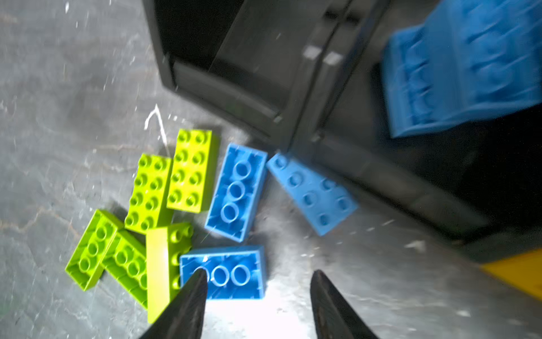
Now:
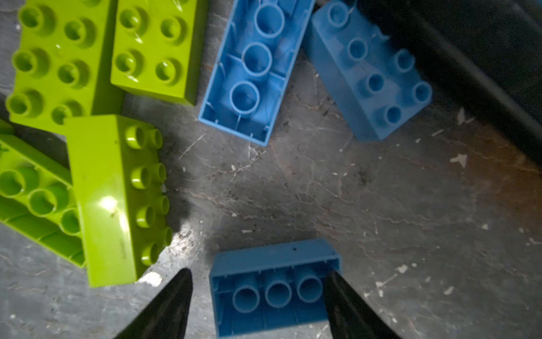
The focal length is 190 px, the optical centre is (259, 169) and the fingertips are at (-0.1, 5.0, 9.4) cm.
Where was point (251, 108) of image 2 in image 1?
[234, 218]
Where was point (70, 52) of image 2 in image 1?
[151, 193]
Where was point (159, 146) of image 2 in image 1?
[190, 235]
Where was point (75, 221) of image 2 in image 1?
[146, 280]
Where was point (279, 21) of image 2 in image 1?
[247, 169]
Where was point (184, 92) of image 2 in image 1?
[200, 208]
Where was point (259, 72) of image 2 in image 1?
[238, 197]
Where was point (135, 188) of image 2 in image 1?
[173, 265]
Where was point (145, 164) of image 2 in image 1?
[180, 250]
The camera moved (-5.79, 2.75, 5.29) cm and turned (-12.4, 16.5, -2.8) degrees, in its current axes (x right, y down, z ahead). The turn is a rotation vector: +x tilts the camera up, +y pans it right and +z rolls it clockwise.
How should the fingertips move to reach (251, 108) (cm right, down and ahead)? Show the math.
In image 1: (234, 218)
Lens distortion: small
Without the rotation = (234, 218) rotated by (12.4, -16.5, 2.8) degrees = (175, 175)
Shift in x = 175 - 251 = -76 px
Pixels from centre = 175 - 259 = -84 px
Depth = (focal length * move right - pixels from centre * move ahead) / shift = (190 * (-5.79) - (-84) * 5.29) / (-76) = (-1100.1 - (-444.36)) / (-76) = -655.74 / (-76) = 8.6 cm
Right of the camera: about -0.4 cm
Down from the camera: about -2.6 cm
From the fingertips = (right, down, depth) - fingertips = (-0.4, -2.6, 8.6) - (-0.1, 5.0, 9.4) = (-0.3, -7.6, -0.8) cm
Between the fingers? no
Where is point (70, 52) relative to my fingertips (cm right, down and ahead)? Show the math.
In image 1: (151, 193)
Lens distortion: small, but non-square pixels can throw off triangulation
Estimated depth: about 7.9 cm
Right of the camera: about -7.9 cm
Down from the camera: about -4.6 cm
From the fingertips = (right, down, depth) - fingertips = (-7.9, -4.6, 7.9) - (-0.1, 5.0, 9.4) = (-7.8, -9.6, -1.5) cm
Between the fingers? no
